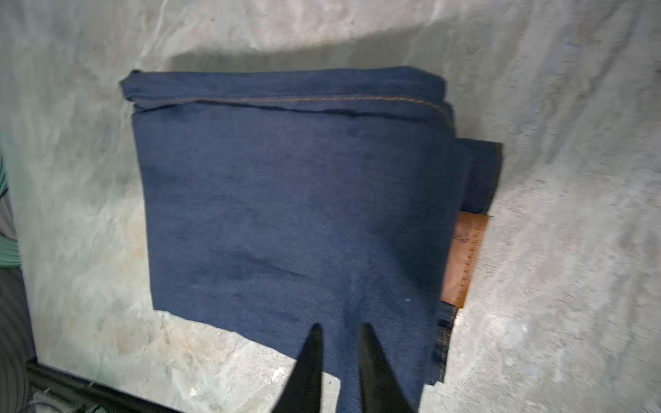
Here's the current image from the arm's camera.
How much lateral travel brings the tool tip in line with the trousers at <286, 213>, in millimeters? 39 millimeters to the left.
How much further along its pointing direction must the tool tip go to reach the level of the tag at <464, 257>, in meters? Around 0.069 meters.
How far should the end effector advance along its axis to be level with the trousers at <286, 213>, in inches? Around 3.8 inches.
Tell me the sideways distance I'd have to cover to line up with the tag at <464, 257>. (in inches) 3.6 inches to the right.
